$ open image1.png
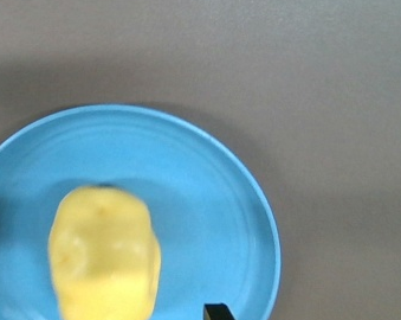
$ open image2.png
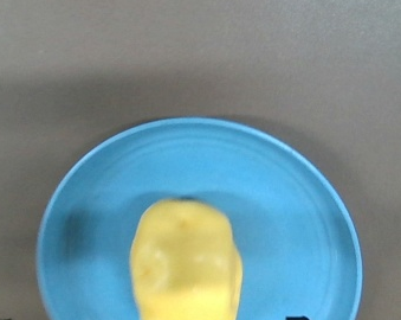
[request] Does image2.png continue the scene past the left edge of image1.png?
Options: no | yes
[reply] yes
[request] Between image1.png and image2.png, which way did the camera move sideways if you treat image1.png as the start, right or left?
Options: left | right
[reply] left
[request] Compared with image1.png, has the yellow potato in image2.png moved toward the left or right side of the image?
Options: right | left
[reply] right
